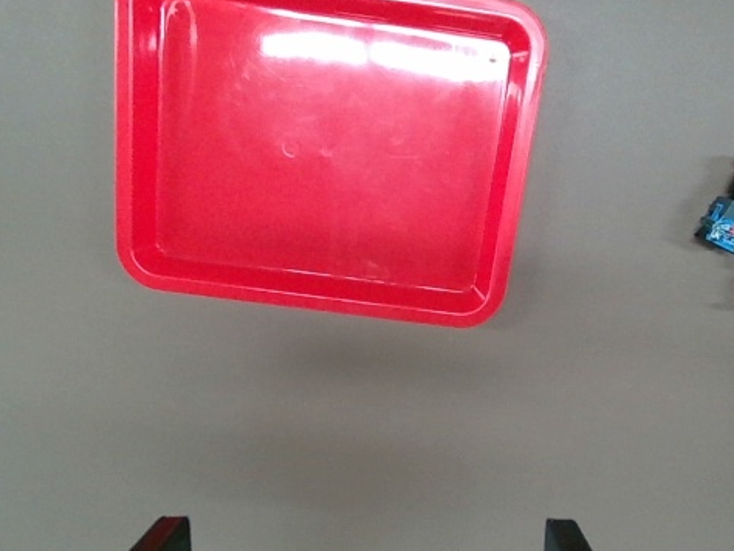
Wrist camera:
Query: i need the depth for point (694, 465)
Measure in millimeters. Return JSON.
Result: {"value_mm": 564}
Query: Give me the depth of point (209, 448). Measure in millimeters. Return JSON.
Result: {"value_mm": 590}
Query: The red tray seen at (140, 129) — depth in millimeters? Return JSON.
Result: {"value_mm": 507}
